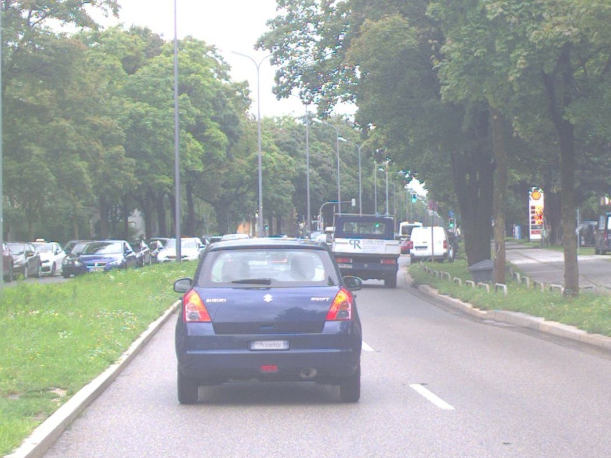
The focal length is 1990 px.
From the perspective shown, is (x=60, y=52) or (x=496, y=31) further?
(x=60, y=52)

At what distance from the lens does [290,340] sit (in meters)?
16.9

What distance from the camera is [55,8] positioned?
257 feet

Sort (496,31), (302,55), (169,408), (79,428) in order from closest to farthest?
1. (79,428)
2. (169,408)
3. (496,31)
4. (302,55)

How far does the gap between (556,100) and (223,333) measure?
1937 centimetres

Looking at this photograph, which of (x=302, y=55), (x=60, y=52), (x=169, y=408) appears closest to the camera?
(x=169, y=408)

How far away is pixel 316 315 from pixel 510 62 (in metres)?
17.7

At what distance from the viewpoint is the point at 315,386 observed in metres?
17.6

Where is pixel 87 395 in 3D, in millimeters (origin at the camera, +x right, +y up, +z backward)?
(-1996, -1518, -18280)

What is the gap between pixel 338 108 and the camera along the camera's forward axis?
60.5 meters

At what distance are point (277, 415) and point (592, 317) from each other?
48.0 feet

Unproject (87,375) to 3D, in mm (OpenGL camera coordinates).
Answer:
(-2188, -1465, -20032)

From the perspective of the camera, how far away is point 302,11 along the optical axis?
2427 inches

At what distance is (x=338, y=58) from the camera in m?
61.3

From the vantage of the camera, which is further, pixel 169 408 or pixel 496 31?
pixel 496 31

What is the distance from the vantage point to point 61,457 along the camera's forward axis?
13.7 m

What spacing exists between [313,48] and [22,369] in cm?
4234

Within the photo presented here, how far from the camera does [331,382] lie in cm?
1715

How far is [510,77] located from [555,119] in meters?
1.24

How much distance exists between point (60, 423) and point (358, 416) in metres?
2.75

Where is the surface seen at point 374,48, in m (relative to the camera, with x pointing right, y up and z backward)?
(1.95, 5.07, -56.25)

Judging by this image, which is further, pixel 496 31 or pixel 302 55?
pixel 302 55

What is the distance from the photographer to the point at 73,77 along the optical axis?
250 ft
